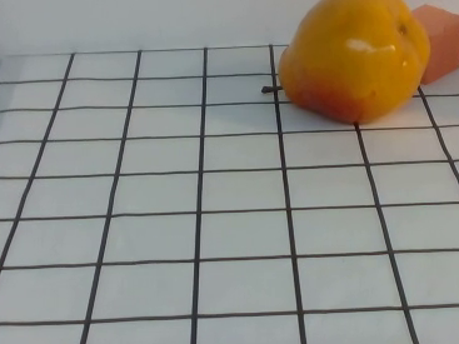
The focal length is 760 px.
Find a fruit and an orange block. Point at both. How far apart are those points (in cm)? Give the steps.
Fruit: at (354, 61), depth ≈ 44.4 cm
Orange block: at (445, 25), depth ≈ 51.5 cm
Offset in the image plane ≈ 8.1 cm
Depth offset = 51.5 − 44.4 = 7.1 cm
Straight-line distance = √(offset in the image plane² + depth offset²) = √(8.1² + 7.1²) = 10.8 cm
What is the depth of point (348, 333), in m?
0.34
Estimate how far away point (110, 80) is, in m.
0.54
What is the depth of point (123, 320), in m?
0.35
